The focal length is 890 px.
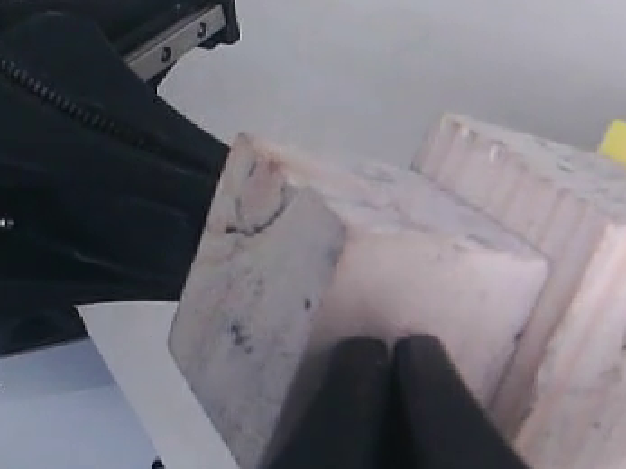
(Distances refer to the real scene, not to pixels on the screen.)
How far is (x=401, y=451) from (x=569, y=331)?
0.154 ft

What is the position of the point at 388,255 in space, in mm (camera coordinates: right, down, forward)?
(10, 3, 119)

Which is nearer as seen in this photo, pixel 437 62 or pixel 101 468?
pixel 437 62

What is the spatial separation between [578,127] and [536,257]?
264 millimetres

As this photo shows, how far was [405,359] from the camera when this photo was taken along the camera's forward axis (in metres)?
0.109

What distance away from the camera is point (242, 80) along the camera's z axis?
2.174ft

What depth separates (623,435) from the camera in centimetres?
15.1

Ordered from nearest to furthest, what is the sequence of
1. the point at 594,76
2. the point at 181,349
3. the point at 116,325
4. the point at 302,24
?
the point at 181,349 → the point at 594,76 → the point at 302,24 → the point at 116,325

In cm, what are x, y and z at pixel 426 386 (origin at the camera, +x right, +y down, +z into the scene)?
(1.3, 1.7, 10.1)

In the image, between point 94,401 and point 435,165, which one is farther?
point 94,401

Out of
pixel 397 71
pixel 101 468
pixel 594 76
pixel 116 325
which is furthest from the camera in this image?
pixel 101 468

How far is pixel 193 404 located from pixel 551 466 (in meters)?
0.534

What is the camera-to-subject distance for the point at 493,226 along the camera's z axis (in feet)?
0.465

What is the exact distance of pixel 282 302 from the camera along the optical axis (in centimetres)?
12.3

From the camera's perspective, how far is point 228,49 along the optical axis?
0.691m

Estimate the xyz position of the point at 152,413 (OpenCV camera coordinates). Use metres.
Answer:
(-0.123, 0.137, 0.717)

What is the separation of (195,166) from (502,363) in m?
0.091

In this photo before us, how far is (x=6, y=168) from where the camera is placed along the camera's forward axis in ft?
0.676

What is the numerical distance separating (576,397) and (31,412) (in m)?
1.357

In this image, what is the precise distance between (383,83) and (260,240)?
0.393 m

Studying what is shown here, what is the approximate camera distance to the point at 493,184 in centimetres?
14.9

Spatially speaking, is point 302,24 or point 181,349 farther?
point 302,24

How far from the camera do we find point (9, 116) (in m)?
0.209
